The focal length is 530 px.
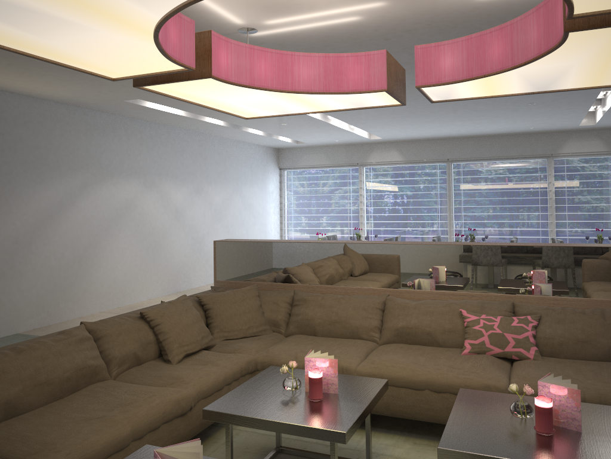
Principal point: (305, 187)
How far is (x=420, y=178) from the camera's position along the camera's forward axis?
1028 centimetres

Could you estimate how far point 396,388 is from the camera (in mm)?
2859

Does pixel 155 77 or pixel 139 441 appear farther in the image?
pixel 155 77

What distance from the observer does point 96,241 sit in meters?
6.52

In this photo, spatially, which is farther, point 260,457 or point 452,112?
point 452,112

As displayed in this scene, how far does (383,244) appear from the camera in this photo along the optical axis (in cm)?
377

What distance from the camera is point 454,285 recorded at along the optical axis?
3575mm

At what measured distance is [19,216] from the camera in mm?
5549

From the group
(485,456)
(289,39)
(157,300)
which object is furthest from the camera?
(157,300)

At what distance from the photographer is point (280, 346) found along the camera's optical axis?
3315mm

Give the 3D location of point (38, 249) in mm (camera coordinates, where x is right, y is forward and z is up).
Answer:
(-2913, 5754, -671)

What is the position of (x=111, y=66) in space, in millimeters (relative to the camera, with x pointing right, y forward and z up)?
(-846, 2298, 530)

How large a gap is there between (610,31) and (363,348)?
2.20 m

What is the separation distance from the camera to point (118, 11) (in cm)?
166

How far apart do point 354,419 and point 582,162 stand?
28.0ft

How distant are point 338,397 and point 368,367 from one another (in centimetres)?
58

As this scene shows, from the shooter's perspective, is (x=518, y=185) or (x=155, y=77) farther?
(x=518, y=185)

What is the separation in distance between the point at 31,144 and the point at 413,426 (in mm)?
4836

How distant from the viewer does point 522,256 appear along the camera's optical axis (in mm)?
3413

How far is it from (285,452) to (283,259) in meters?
1.57

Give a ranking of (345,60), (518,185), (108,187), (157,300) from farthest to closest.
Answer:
(518,185), (157,300), (108,187), (345,60)

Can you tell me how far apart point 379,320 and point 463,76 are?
1680mm

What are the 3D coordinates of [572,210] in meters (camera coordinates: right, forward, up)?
(4.67, 9.23, -0.39)
